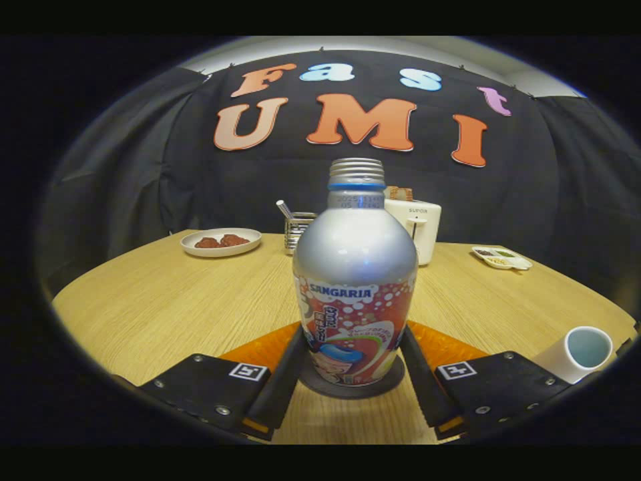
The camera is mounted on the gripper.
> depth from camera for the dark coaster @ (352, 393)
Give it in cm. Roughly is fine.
12 cm
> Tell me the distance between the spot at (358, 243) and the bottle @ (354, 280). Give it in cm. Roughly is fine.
2 cm
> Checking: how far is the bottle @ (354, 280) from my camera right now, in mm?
89 mm
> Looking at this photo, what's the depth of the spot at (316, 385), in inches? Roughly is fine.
5 in
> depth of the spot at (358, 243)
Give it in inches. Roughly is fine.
4 in
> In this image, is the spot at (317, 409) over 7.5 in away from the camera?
no
